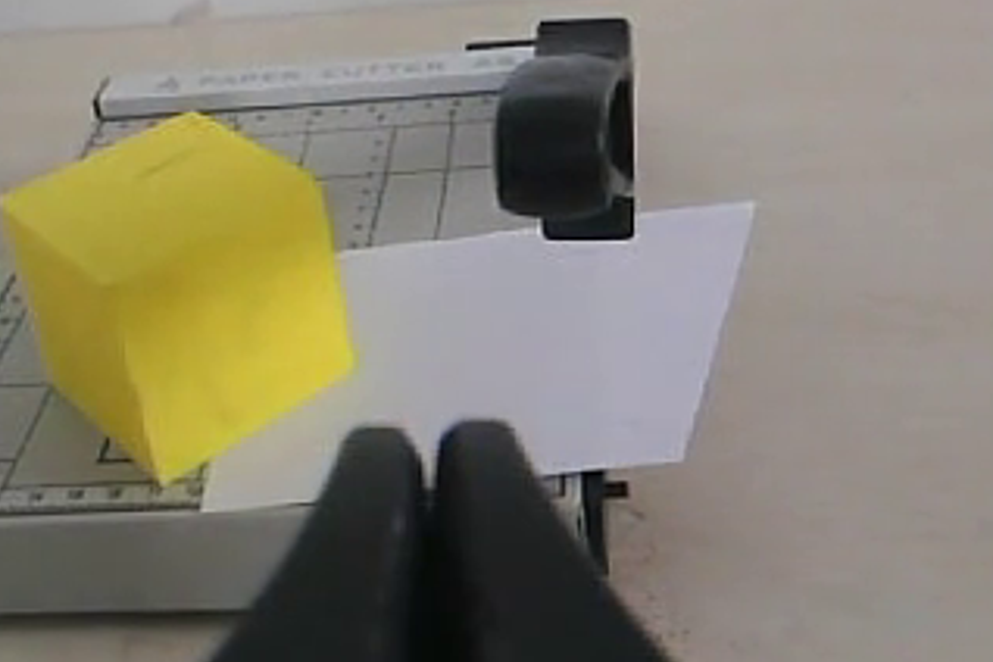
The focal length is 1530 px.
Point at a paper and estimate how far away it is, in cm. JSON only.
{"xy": [582, 345], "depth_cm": 40.9}
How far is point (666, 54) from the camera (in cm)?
63.7
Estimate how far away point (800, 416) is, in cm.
43.2
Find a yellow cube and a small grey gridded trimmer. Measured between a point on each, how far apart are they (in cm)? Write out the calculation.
Yellow cube: pixel (173, 251), depth: about 36.4 cm
Small grey gridded trimmer: pixel (14, 513), depth: about 38.2 cm
Difference across the image: about 7.9 cm
Depth difference = 38.2 - 36.4 = 1.8 cm
Distance = sqrt(difference across the image^2 + depth difference^2) = sqrt(7.9^2 + 1.8^2) = 8.1 cm
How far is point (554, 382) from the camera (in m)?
0.40
